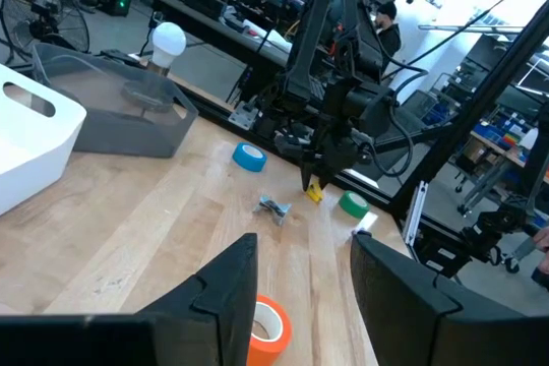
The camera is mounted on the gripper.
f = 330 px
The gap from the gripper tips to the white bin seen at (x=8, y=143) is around 39.9 cm.
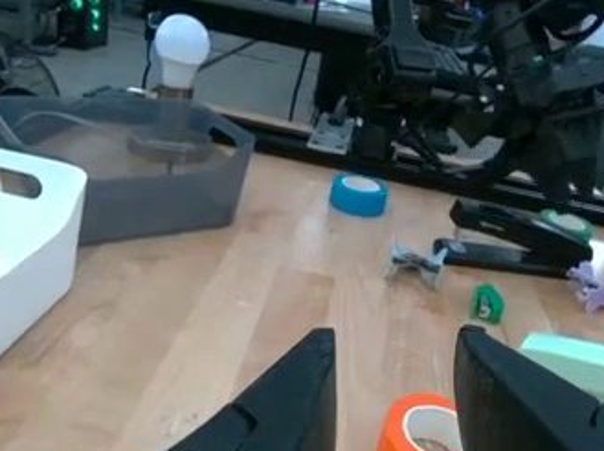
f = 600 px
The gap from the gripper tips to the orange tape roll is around 22.1 cm.
